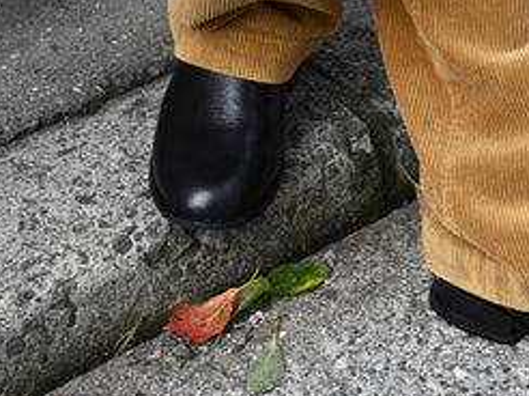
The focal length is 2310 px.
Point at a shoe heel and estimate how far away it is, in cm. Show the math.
Position in the image: (474, 315)
Edge pixels: (431, 291), (521, 338)
Apparent span = sqrt((521 - 431)^2 + (338 - 291)^2) = 102 px
Physical span ≈ 8.0 cm
Depth = focal length * physical span / apparent span = 2310 * 8.0 / 102 = 181.2 cm
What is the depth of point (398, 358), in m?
1.803
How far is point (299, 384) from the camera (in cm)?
178.5
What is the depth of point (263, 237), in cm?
186.9
